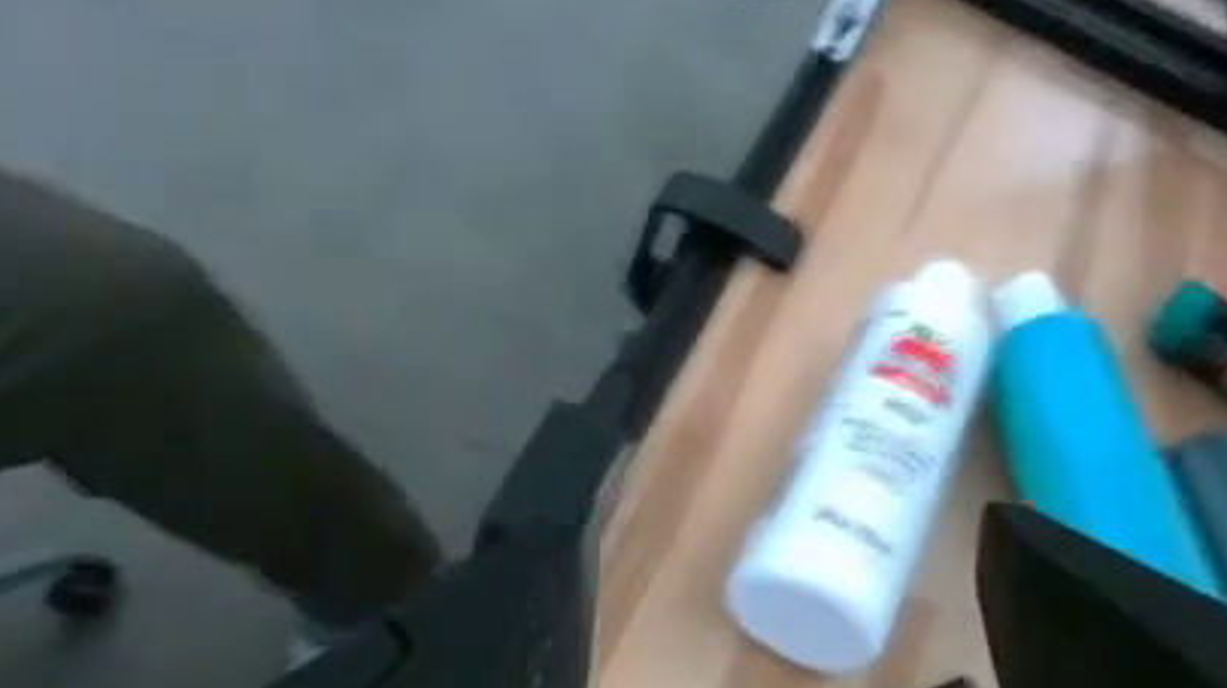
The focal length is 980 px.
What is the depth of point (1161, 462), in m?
0.340
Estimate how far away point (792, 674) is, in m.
0.302
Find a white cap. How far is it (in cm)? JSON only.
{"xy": [1031, 295], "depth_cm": 37.5}
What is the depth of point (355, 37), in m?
1.612
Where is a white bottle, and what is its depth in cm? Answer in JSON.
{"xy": [822, 577], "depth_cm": 27.0}
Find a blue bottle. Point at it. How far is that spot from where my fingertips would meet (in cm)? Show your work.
Where the fingertips would meet: at (791, 539), depth: about 10.9 cm
Blue bottle: at (1083, 456), depth: about 33.3 cm
Ahead = object depth - fingertip depth = 33.3 - 10.9 = 22.4 cm
Right of the fingertips: about 12.1 cm
Down from the fingertips: about 1.0 cm
Distance = sqrt(ahead^2 + right^2 + down^2) = sqrt(22.4^2 + 12.1^2 + 1.0^2) = 25.5 cm
